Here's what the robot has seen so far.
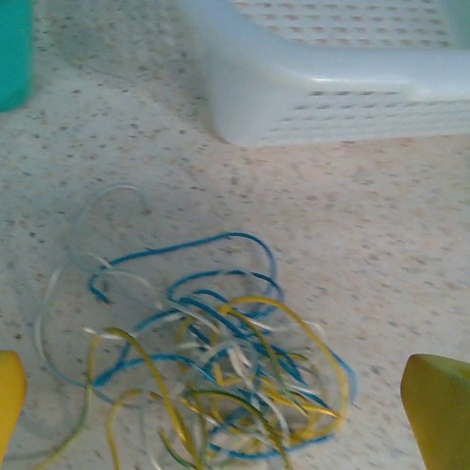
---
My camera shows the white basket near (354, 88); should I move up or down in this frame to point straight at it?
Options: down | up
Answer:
up
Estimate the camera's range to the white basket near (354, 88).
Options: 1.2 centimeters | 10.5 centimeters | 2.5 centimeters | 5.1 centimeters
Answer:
10.5 centimeters
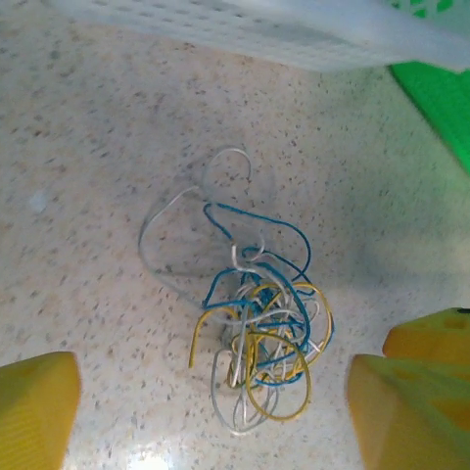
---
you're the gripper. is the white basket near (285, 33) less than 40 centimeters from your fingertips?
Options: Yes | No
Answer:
Yes
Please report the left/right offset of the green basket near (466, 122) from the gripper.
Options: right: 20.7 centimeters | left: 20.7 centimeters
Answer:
right: 20.7 centimeters
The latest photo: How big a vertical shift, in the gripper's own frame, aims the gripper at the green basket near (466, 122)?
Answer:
Up: 1.5 centimeters
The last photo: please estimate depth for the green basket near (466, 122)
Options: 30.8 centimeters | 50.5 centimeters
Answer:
30.8 centimeters
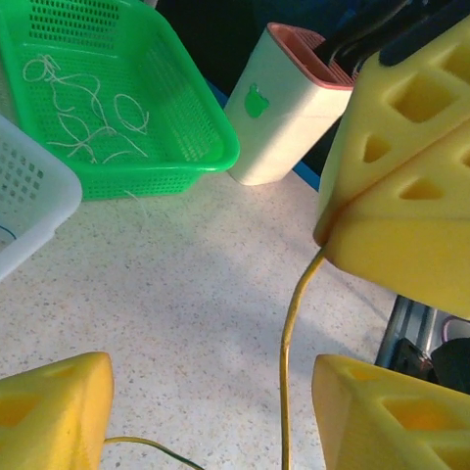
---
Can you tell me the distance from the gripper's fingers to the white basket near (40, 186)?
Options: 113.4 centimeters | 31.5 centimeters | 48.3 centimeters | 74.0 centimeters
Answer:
31.5 centimeters
